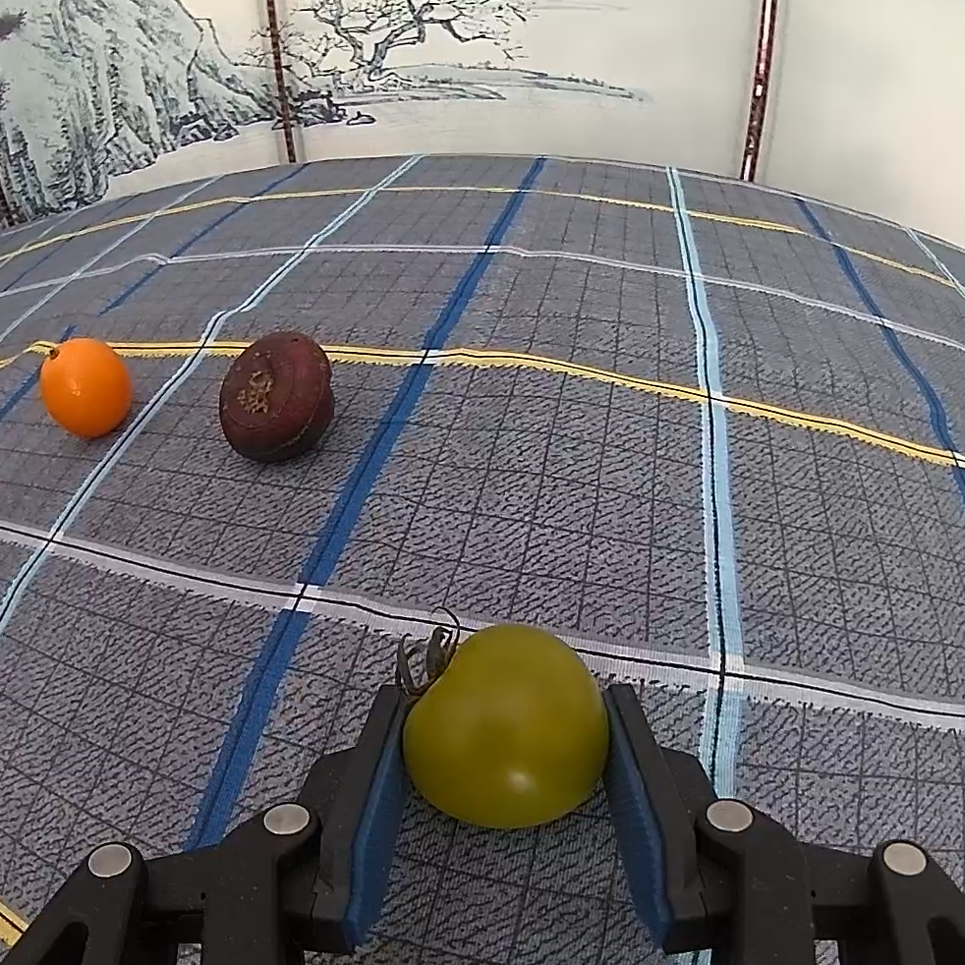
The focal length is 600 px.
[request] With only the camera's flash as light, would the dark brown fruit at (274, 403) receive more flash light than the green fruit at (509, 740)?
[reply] no
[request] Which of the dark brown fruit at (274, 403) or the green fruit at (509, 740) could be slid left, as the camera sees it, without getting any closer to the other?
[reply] the dark brown fruit
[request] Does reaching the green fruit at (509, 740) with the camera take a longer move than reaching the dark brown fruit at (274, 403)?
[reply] no
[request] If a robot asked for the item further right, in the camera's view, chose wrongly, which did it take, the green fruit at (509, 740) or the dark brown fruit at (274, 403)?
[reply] the dark brown fruit
